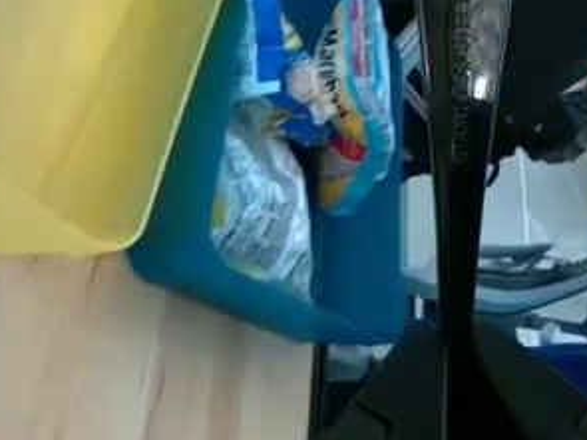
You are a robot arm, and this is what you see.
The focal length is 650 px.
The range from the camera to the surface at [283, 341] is 43.6 cm.
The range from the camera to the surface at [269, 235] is 35.4 cm.
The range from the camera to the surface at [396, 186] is 46.8 cm.
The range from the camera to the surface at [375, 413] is 7.1 cm.
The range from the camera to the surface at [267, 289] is 33.4 cm.
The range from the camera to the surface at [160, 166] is 28.3 cm.
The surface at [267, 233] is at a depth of 35.2 cm.
